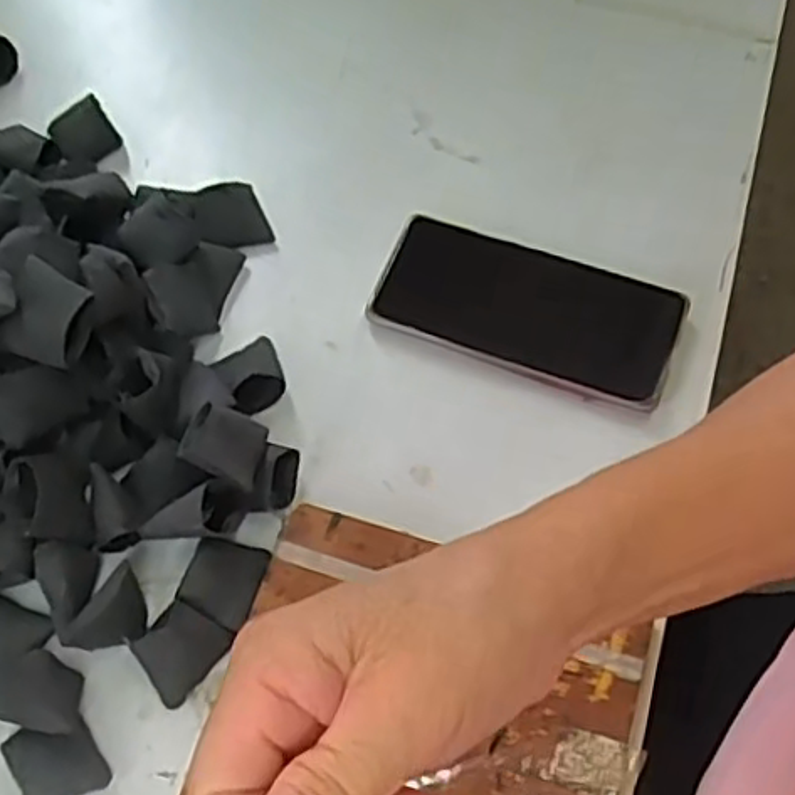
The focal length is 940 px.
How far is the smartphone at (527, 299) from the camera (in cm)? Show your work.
Opposite edges: (382, 272), (670, 360)
Real span across the view ≈ 16.3 cm
Apparent span = √((670 − 382)² + (360 − 272)²) = 301 px
Depth = focal length × real span ÷ apparent span = 940 × 16.3 ÷ 301 = 50.9 cm
